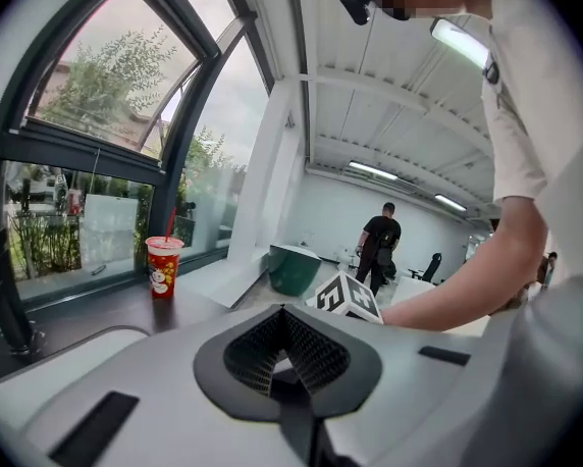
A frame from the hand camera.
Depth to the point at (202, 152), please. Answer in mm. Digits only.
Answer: 992
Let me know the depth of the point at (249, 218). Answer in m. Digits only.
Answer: 1.470
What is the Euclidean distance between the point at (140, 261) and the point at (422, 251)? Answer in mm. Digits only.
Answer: 6614
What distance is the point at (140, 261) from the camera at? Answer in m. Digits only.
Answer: 0.672
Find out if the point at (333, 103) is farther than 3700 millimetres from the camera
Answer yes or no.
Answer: no
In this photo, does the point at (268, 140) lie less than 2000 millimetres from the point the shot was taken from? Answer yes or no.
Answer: yes
